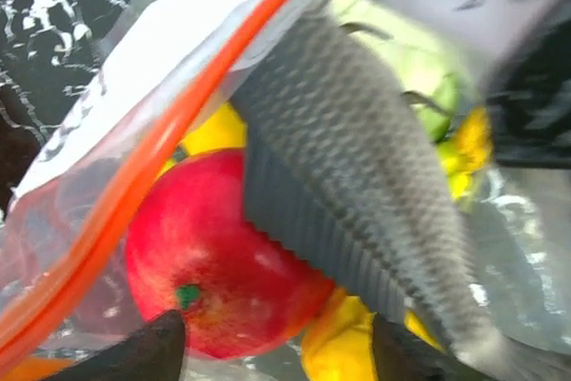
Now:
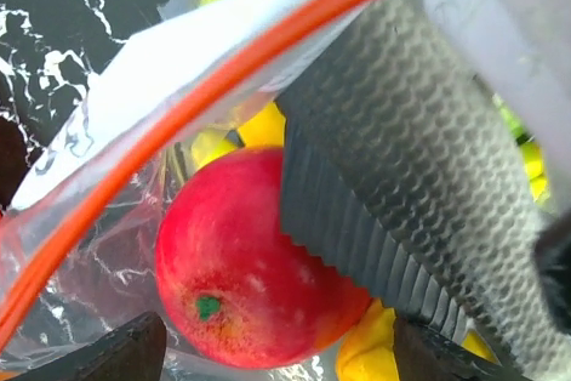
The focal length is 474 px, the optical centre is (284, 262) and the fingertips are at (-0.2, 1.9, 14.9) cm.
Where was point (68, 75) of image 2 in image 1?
[55, 21]
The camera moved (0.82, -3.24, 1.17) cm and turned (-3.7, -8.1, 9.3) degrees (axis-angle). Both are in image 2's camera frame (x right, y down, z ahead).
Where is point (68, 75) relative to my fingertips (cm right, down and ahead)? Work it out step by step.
In image 1: (55, 21)
Lens distortion: small
Corrected for the turn = (55, 21) rotated by (3.7, 8.1, -9.3) degrees = (90, 32)
Shift in y = 32 - 75 = -43 px
Pixels from centre = 32 - 262 = -230 px
Depth = (focal length * move down - pixels from centre * move ahead) / shift = (474 * (-3.24) - (-230) * 1.17) / (-43) = (-1535.76 - (-269.1)) / (-43) = -1266.66 / (-43) = 29.5 cm
Right of the camera: about -13.6 cm
Down from the camera: about -11.8 cm
From the fingertips = (right, down, depth) - fingertips = (-13.6, -11.8, 29.5) - (-0.2, 1.9, 14.9) = (-13.4, -13.7, 14.6) cm
If I closed now, would that point be between the fingertips? no
